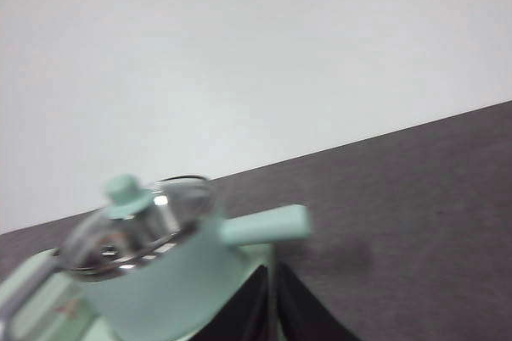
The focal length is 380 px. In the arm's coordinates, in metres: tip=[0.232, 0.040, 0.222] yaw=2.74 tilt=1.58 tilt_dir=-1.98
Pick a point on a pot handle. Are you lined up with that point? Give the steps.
Pot handle: pixel (263, 226)
Where the gripper would land if it went straight down: below the picture
Error right in the picture ≈ -0.036 m
Error up in the picture ≈ 0.206 m
Picture right, in the arm's axes = (cos(yaw), sin(yaw)) = (cos(2.74), sin(2.74)) = (-0.920, 0.391)
Picture up, in the arm's axes = (-sin(yaw), cos(yaw)) = (-0.391, -0.920)
Move = error right × picture right + error up × picture up = -0.036 × (-0.920, 0.391) + 0.206 × (-0.391, -0.920) = (-0.047, -0.204) m
Target = tip + move = (0.232, 0.040) + (-0.047, -0.204) = (0.185, -0.164) m
Length of the move = √((-0.047)² + (-0.204)²) = 0.209 m
Lined up (within 0.02 m)? 0.209 ≥ 0.02, so no
